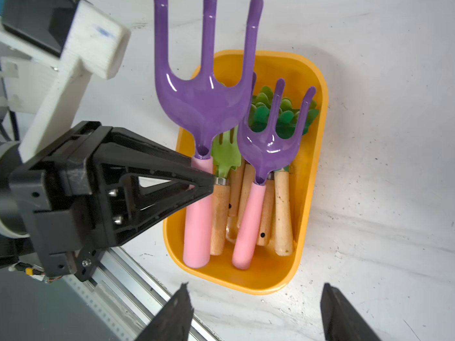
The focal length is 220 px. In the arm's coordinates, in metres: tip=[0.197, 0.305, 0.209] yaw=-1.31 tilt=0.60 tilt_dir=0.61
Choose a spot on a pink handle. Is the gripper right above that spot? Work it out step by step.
Pink handle: pixel (250, 226)
Spot straight below the gripper: (290, 238)
Gap right in the image ≈ -0.047 m
Gap up in the image ≈ 0.010 m
Image right, in the arm's axes = (cos(yaw), sin(yaw)) = (cos(-1.31), sin(-1.31)) = (0.258, -0.966)
Image up, in the arm's axes = (-sin(yaw), cos(yaw)) = (0.966, 0.258)
Move = gap right × image right + gap up × image up = -0.047 × (0.258, -0.966) + 0.010 × (0.966, 0.258) = (-0.002, 0.048) m
Target = tip + move = (0.197, 0.305) + (-0.002, 0.048) = (0.195, 0.353) m
Length of the move = √((-0.002)² + 0.048²) = 0.048 m
Lined up (within 0.02 m)? 0.048 ≥ 0.02, so no
